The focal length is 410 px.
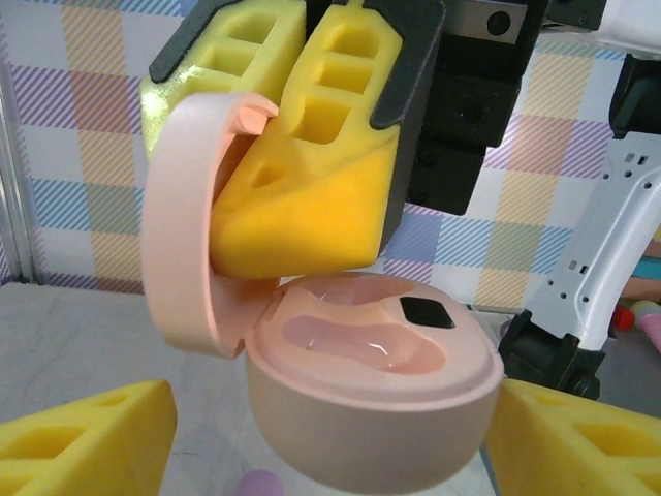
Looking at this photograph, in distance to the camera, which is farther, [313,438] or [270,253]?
[270,253]

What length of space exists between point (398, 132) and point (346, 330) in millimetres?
36

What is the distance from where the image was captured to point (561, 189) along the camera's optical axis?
0.672 metres

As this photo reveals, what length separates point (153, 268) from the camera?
4.7 cm

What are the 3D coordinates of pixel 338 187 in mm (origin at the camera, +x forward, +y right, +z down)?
(71, 2, -11)

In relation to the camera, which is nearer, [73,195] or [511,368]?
[511,368]

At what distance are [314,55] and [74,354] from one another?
1.878 ft

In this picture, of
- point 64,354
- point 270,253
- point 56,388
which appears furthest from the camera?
point 64,354

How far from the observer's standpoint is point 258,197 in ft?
0.222

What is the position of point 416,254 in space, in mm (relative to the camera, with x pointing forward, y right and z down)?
(719, 163, 9)

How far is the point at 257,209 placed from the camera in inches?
2.62

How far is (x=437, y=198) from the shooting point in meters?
0.136

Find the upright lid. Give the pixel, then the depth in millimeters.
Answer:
(181, 238), 46 millimeters

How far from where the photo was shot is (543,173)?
26.05 inches

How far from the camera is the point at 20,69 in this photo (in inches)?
24.44

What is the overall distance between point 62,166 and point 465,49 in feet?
2.441

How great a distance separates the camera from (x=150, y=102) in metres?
0.081

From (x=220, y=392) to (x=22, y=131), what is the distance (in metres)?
0.546
